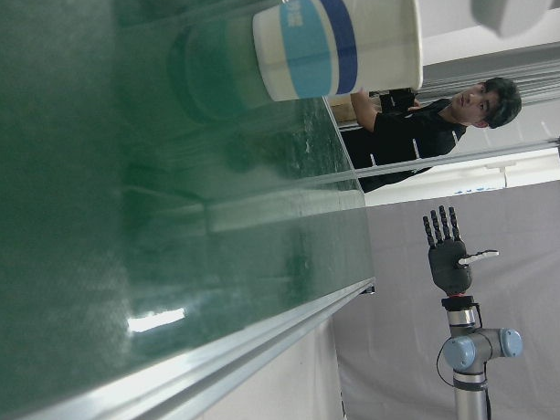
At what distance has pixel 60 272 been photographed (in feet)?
0.266

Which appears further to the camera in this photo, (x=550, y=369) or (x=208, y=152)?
(x=550, y=369)

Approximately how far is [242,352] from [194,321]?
4.5 cm

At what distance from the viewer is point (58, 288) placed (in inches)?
3.15

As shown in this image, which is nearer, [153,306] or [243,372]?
[153,306]

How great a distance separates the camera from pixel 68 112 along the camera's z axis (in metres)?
0.089

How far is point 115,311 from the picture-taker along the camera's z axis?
9.4cm

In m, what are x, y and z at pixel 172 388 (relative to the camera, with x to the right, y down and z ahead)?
(-0.029, 0.048, 0.113)

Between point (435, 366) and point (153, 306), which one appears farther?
point (435, 366)

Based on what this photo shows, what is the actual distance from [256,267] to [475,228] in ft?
5.138

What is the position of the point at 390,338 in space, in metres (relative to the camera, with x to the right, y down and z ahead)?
(0.421, 0.489, 1.607)

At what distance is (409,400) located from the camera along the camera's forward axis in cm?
156.5

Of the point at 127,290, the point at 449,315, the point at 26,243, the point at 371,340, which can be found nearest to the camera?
the point at 26,243

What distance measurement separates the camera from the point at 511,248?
1.532 meters

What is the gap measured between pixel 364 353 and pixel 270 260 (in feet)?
5.060

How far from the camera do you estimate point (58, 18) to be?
0.298ft

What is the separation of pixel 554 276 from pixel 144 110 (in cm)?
171.6

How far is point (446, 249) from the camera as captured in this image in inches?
49.31

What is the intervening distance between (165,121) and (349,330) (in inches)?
64.36

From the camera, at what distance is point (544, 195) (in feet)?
4.978

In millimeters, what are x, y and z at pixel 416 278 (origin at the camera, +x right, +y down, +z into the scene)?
(516, 258, 1601)

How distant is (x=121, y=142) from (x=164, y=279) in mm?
38

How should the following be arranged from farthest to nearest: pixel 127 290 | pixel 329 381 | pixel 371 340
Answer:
pixel 371 340
pixel 329 381
pixel 127 290
